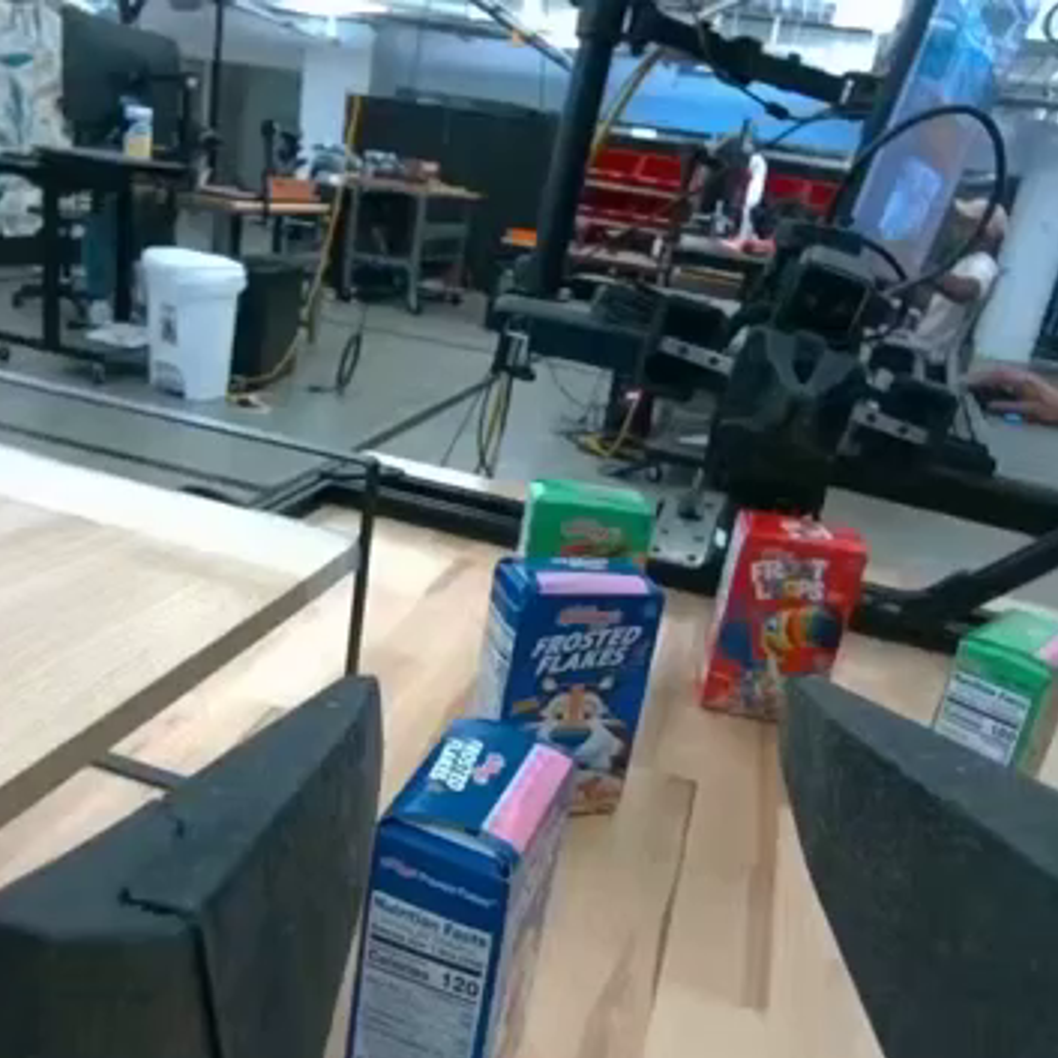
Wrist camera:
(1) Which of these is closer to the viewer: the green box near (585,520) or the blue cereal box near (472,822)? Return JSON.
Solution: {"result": "blue cereal box"}
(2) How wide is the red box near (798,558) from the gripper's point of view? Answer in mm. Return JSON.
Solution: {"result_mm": 76}
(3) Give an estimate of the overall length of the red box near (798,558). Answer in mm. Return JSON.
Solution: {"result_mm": 123}
